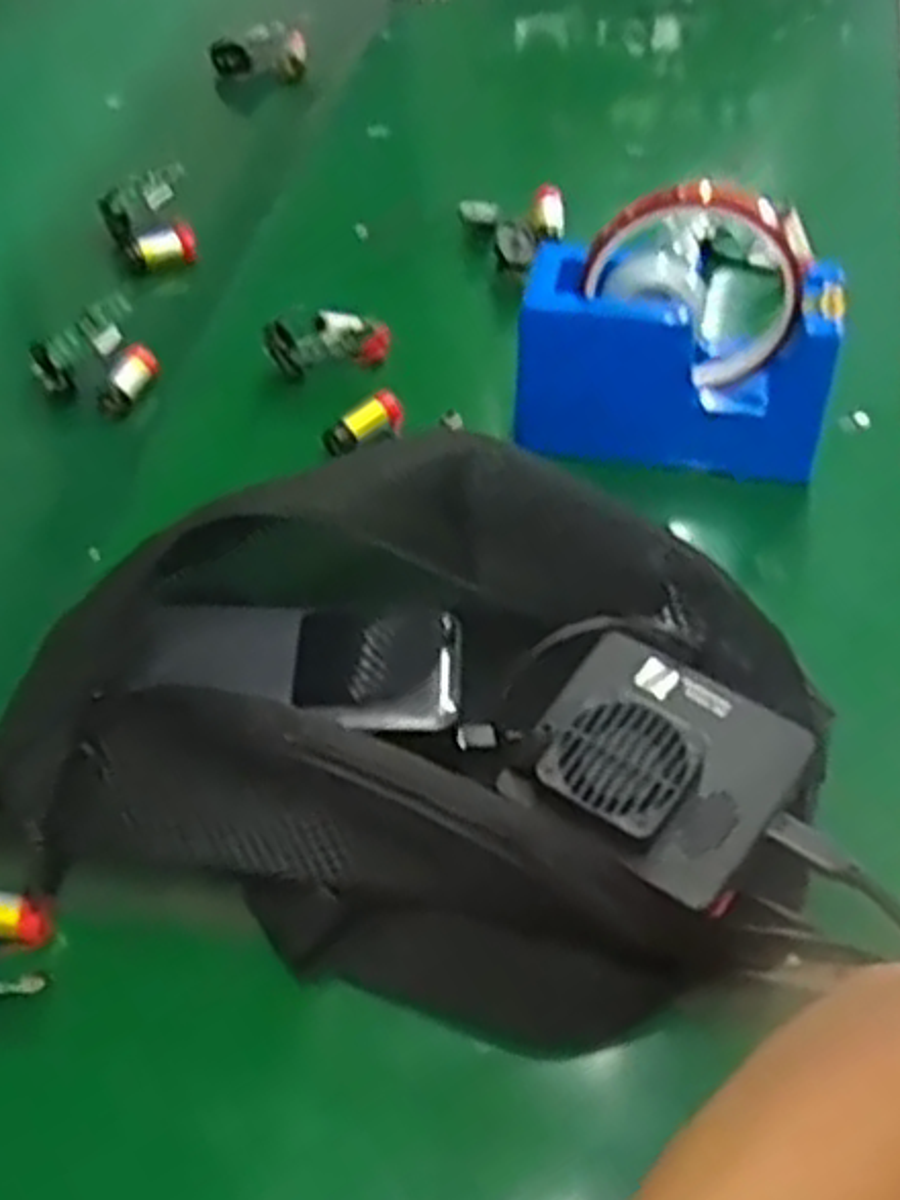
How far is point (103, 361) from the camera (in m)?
0.59
